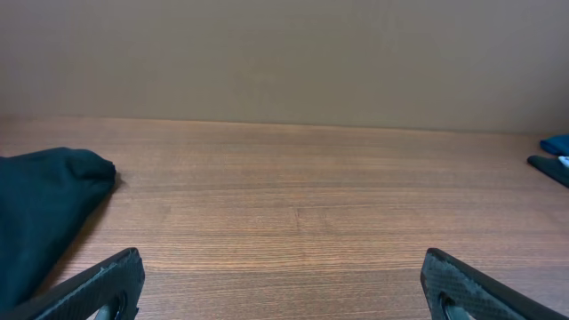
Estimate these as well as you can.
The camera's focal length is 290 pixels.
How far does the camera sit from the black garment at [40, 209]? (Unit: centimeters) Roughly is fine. Approx. 29 centimeters
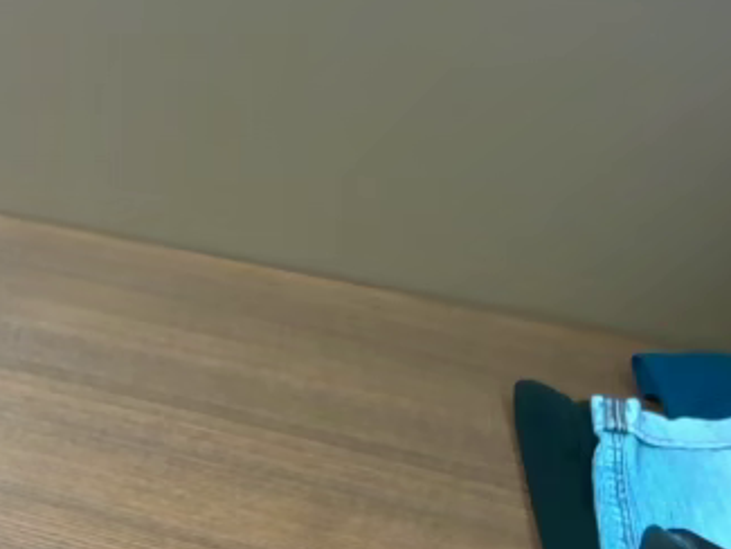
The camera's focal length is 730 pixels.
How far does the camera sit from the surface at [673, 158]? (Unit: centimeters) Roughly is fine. Approx. 56 centimeters
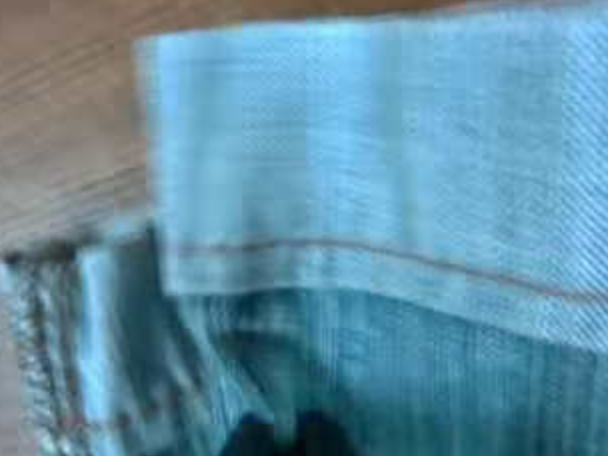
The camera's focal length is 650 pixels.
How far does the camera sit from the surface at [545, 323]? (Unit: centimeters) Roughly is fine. Approx. 8 centimeters
